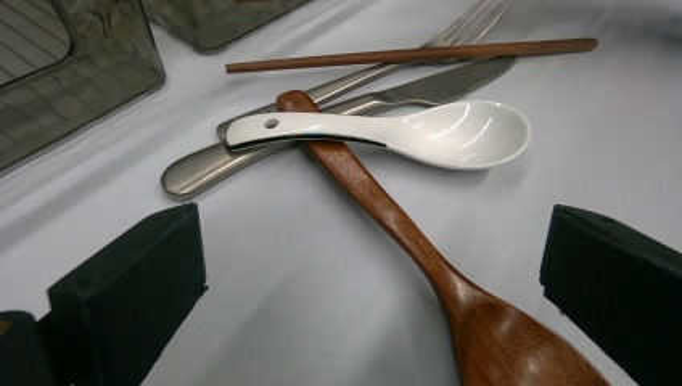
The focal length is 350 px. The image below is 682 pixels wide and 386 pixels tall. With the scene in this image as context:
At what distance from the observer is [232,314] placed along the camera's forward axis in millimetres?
118

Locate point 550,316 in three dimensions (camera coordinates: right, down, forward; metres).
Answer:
(0.078, 0.046, 0.129)

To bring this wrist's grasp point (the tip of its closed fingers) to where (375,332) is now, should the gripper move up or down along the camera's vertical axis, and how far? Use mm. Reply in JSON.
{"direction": "down", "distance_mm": 40}

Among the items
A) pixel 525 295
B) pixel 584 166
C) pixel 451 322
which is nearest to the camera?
pixel 451 322

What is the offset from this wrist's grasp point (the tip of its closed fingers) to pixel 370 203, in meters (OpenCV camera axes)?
(0.002, -0.003, 0.020)

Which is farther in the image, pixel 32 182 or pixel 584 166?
pixel 584 166

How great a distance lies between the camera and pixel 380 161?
6.45 inches

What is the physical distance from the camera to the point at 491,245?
145 millimetres

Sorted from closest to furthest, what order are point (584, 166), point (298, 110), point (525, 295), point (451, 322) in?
point (451, 322) → point (525, 295) → point (298, 110) → point (584, 166)

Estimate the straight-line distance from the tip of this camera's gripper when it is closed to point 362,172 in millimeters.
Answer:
33

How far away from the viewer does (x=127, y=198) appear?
139mm

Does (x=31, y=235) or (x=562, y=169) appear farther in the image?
(x=562, y=169)

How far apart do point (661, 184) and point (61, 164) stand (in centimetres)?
28.3

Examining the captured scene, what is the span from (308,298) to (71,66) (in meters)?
0.129

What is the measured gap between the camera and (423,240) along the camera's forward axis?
126mm

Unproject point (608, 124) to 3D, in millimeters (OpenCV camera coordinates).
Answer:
(156, -40, 201)

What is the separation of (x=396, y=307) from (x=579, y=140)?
0.481 ft

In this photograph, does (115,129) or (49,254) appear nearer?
(49,254)

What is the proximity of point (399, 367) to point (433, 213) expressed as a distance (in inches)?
2.53

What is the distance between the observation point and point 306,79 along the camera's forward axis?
0.193 m

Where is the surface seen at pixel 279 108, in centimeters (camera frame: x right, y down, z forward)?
(-2.8, -3.9, 15.9)

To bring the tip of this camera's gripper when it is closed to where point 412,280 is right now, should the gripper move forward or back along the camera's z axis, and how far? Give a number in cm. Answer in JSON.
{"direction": "forward", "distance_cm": 1.8}

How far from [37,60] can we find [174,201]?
11.4 cm

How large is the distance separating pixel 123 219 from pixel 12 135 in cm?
5.3

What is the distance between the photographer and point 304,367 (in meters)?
0.111

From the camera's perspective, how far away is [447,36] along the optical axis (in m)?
0.232

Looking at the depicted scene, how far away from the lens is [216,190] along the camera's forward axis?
0.476 ft
